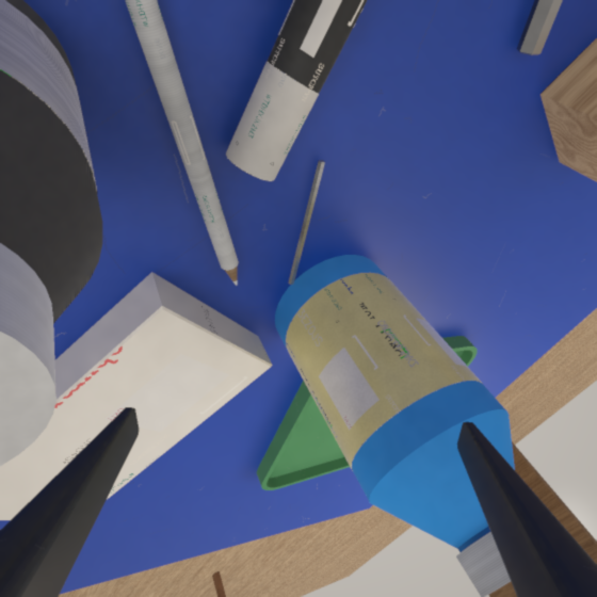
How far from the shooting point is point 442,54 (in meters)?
0.152

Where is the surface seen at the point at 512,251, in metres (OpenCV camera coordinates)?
(0.142, -0.032, 0.270)

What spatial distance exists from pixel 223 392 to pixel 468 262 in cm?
17.0

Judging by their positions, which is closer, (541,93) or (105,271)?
(105,271)

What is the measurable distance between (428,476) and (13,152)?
142mm

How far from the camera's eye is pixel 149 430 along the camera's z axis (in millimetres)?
194

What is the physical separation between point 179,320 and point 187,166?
57 mm

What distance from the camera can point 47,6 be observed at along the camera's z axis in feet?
0.323

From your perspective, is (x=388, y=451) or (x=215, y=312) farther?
(x=215, y=312)

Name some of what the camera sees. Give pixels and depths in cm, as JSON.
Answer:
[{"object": "battery", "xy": [291, 83], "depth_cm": 11.8}, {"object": "box", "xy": [143, 370], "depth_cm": 16.5}, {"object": "pen", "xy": [182, 125], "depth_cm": 12.2}, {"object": "bottle", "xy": [396, 403], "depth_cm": 14.9}]

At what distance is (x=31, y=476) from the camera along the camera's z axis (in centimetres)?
18.0

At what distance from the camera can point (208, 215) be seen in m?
0.147

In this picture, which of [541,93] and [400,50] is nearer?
[400,50]

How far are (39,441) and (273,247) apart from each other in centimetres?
12.6

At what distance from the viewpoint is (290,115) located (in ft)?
0.404

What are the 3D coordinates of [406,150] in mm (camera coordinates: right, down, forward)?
(47, -64, 175)

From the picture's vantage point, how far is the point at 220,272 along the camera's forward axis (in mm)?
177

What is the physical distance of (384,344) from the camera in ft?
0.536
